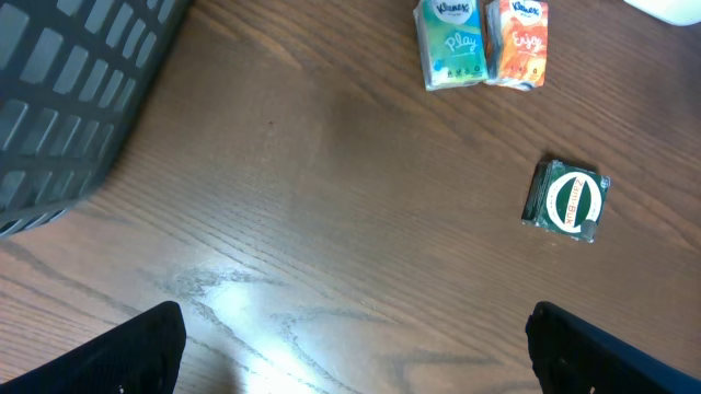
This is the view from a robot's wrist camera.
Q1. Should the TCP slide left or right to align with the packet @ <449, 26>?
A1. right

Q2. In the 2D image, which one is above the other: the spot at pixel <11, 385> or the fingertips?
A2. The fingertips

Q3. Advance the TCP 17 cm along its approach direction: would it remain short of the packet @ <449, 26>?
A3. Yes

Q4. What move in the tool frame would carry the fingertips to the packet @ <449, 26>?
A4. Right 8.1 cm, up 7.1 cm, forward 26.2 cm

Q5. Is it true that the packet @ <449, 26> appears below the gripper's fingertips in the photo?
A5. No

